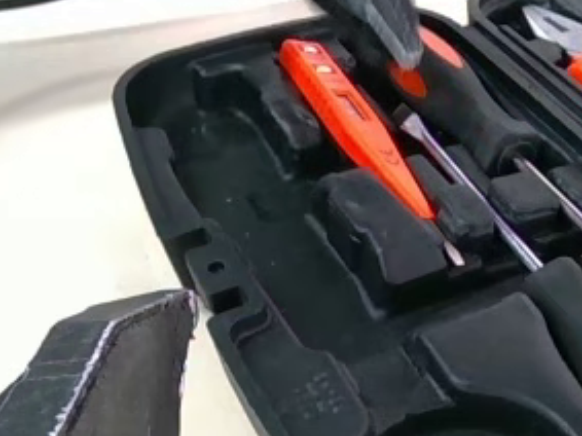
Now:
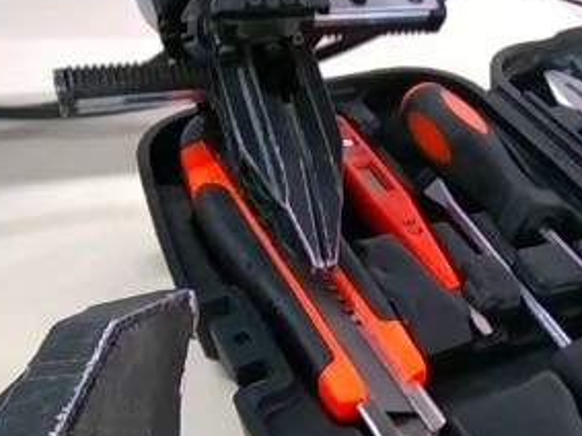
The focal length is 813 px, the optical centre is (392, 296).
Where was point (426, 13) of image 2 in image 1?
moved
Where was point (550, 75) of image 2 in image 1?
[528, 9]
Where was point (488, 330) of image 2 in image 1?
[462, 260]
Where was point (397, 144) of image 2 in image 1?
[374, 83]
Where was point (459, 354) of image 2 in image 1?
[432, 281]
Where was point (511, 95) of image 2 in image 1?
[488, 30]
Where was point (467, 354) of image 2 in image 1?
[440, 281]
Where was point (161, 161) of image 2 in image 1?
[138, 105]
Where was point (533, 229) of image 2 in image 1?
[508, 159]
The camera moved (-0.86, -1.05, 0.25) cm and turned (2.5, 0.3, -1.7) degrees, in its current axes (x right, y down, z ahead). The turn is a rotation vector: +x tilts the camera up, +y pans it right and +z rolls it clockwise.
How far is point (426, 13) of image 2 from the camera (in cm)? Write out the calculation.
Match in image 1: it moved, so can't triangulate
Depth ≈ 25.7 cm
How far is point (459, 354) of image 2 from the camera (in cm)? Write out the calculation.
Match in image 1: (432, 281)
Lens distortion: small
Without the rotation = (432, 281) rotated by (-2.5, -0.3, 1.7) degrees = (428, 318)
Shift in y = 318 - 354 = -36 px
Pixels from centre = 318 - 296 = 22 px
Depth = (focal length * move down - pixels from centre * move ahead) / shift = (813 * (-1.05) - 22 * 0.25) / (-36) = (-853.65 - 5.5) / (-36) = -859.15 / (-36) = 23.9 cm
